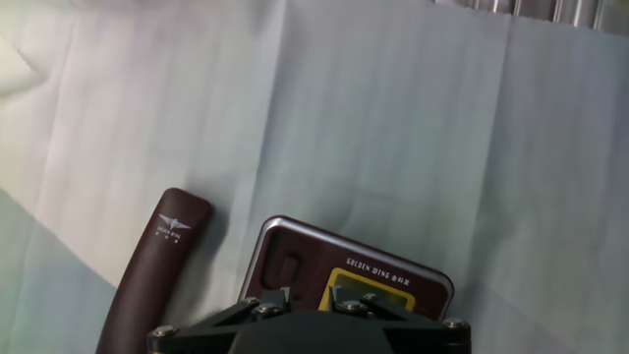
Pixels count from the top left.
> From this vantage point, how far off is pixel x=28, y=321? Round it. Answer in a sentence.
From where the picture was taken, pixel x=28, y=321 is about 44 centimeters away.
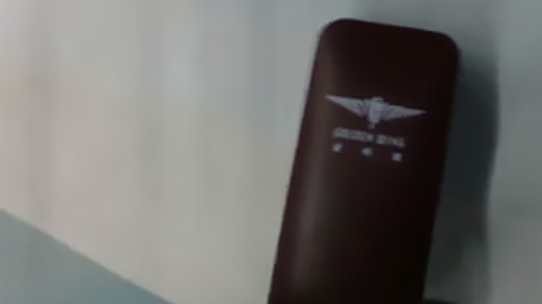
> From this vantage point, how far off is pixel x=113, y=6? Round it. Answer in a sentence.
From where the picture was taken, pixel x=113, y=6 is about 30 centimeters away.
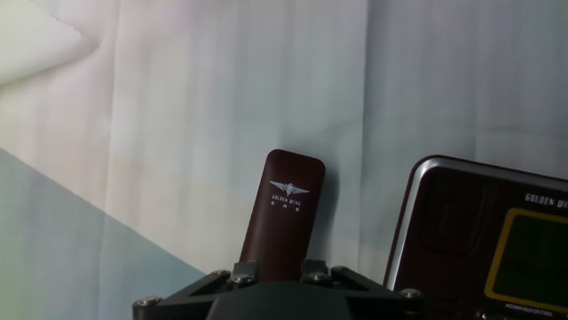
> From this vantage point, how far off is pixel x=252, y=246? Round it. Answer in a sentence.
From where the picture was taken, pixel x=252, y=246 is about 29 centimeters away.
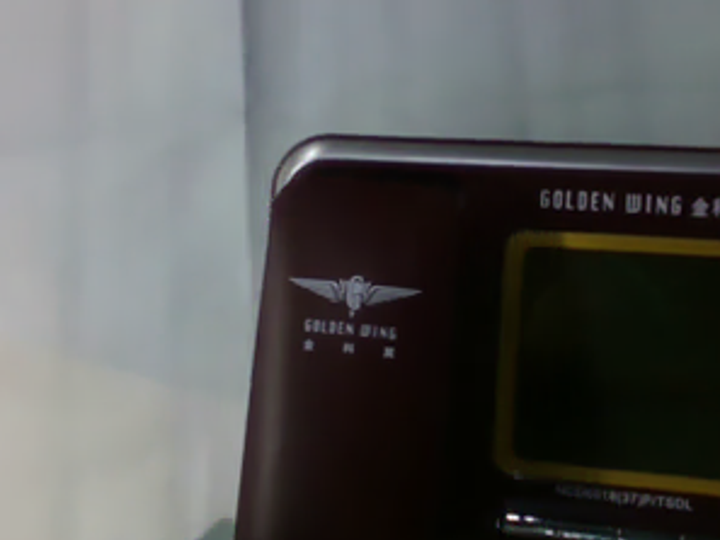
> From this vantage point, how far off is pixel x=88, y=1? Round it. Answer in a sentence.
From where the picture was taken, pixel x=88, y=1 is about 41 centimeters away.
